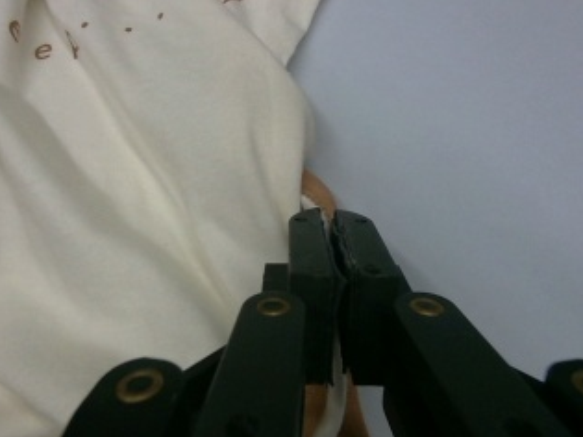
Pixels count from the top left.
Q: Give the depth of the spot at pixel (513, 341) relative to the camera. Measure in cm.
A: 11.5 centimeters
Q: how far the spot at pixel (128, 69) from the spot at pixel (485, 24)
Measure in cm.
A: 14.4 centimeters
Q: Need depth of the spot at pixel (485, 24) from the camera. Measure in cm.
A: 15.9 centimeters
Q: does the spot at pixel (65, 262) sit further than 7 centimeters away from the lens
A: Yes
Q: What depth would a depth sensor at the camera report for the spot at pixel (148, 152) in cm?
A: 14.1 centimeters
Q: whats closer to the camera the spot at pixel (439, 163) or the spot at pixel (128, 69)
A: The spot at pixel (439, 163)
Q: Find the depth of the spot at pixel (443, 154). Measure in cm.
A: 13.8 centimeters
Q: In three-dimensional space, how far apart are the spot at pixel (439, 163) and the spot at pixel (65, 262) in cm?
A: 12.4 centimeters
